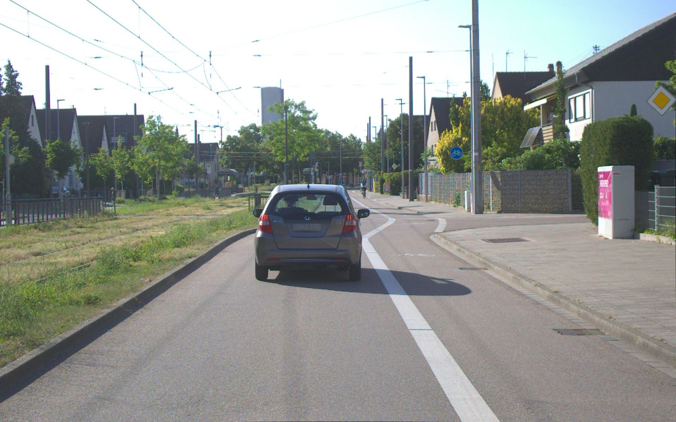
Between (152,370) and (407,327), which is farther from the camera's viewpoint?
(407,327)

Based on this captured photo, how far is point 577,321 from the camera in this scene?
1408 cm

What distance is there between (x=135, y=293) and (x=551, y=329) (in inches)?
215

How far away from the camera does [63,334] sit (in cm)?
1135

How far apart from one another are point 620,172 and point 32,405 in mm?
21137

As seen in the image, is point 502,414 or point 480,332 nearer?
point 502,414

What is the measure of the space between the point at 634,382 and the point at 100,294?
261 inches

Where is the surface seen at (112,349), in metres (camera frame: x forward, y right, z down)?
(11.54, -2.13, 1.35)

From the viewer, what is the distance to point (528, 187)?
52592mm

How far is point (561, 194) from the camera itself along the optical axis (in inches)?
2017

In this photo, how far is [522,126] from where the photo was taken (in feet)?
261

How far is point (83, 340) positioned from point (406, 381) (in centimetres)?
335

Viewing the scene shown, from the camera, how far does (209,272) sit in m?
21.0

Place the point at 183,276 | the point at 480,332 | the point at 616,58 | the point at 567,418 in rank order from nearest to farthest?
the point at 567,418 < the point at 480,332 < the point at 183,276 < the point at 616,58

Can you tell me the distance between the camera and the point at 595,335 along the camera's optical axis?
12899 millimetres

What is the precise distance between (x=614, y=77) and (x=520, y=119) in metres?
24.8

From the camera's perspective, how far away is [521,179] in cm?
5304

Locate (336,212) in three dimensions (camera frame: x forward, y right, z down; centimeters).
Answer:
(1794, 0, 8)

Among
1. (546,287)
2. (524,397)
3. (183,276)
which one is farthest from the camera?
(183,276)

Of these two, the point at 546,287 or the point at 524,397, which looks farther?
the point at 546,287

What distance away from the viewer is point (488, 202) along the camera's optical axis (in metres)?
54.3

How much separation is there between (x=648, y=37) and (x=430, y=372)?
153 feet

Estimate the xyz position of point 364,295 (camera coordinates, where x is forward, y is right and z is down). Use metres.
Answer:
(17.10, 0.42, 1.25)
